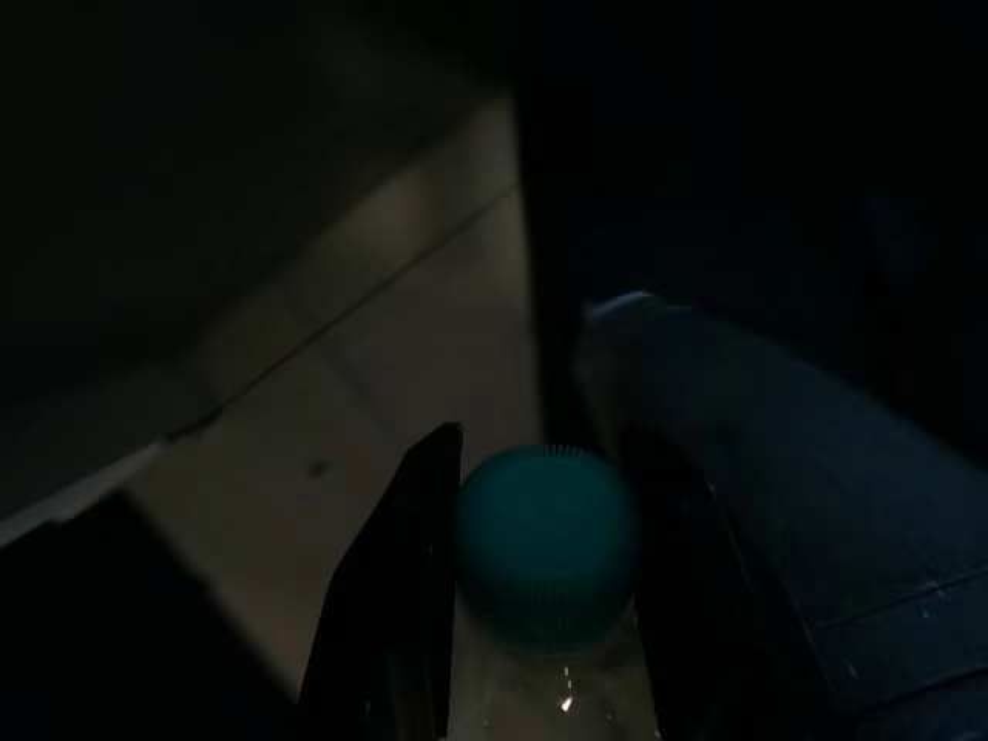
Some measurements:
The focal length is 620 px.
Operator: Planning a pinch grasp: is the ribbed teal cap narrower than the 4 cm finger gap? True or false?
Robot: true
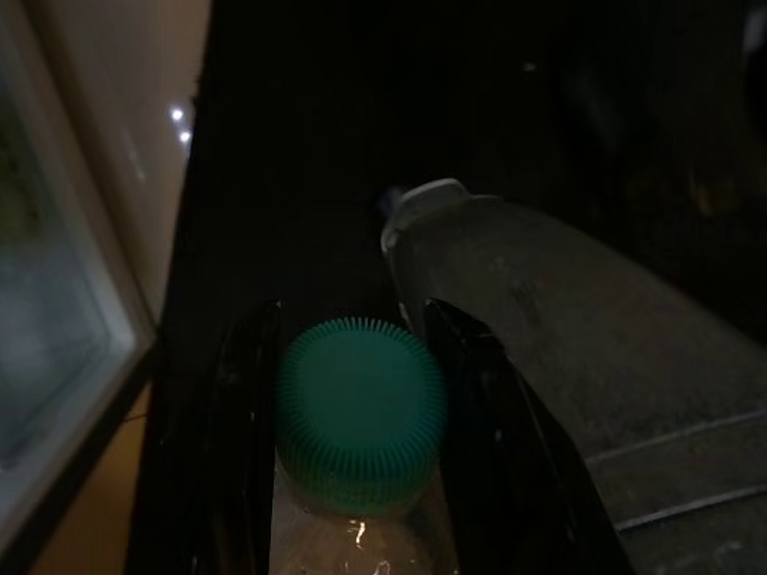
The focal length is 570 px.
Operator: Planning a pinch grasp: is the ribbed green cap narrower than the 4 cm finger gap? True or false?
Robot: true
